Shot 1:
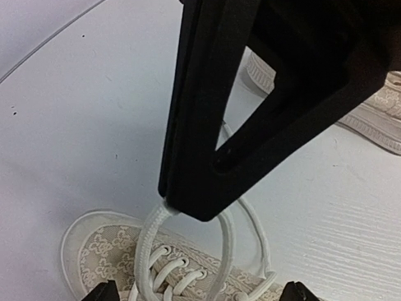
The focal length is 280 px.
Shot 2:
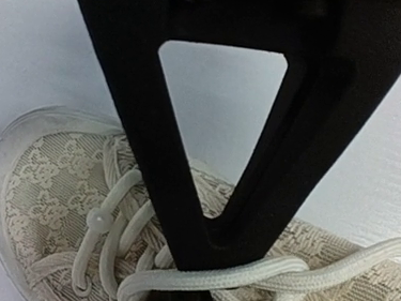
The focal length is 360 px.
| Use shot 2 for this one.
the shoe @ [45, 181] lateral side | left |
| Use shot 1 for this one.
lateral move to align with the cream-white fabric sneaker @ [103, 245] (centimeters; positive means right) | -7.4 |
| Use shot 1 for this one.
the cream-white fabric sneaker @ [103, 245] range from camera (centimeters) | 19.0 |
